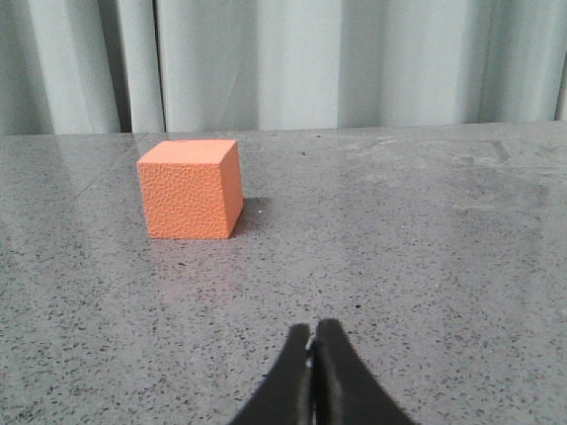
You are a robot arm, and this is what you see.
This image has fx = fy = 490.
The orange cube lies ahead of the gripper tips, along the gripper axis, by 23.5 cm.
From the hand's current position, the orange cube is to the left.
